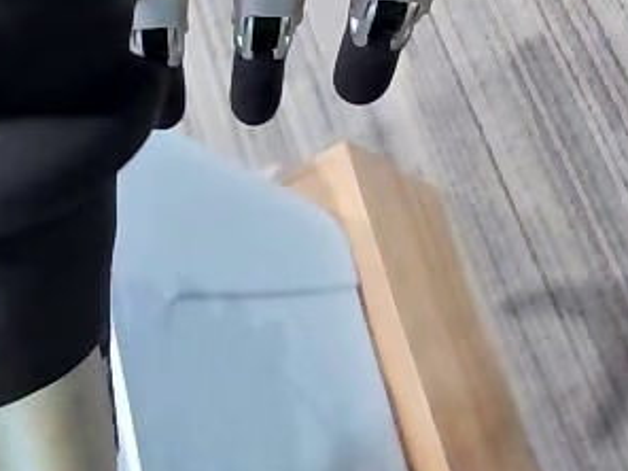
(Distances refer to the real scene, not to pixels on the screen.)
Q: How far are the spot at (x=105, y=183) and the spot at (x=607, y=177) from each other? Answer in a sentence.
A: Taking depth into account, the spot at (x=105, y=183) and the spot at (x=607, y=177) are 60.8cm apart.
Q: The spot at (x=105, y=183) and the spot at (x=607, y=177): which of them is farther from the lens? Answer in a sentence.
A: When the spot at (x=105, y=183) and the spot at (x=607, y=177) are compared by camera distance, the farther is the spot at (x=607, y=177).
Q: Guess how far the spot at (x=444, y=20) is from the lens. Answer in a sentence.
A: The camera sees the spot at (x=444, y=20) at a depth of 68.7cm.
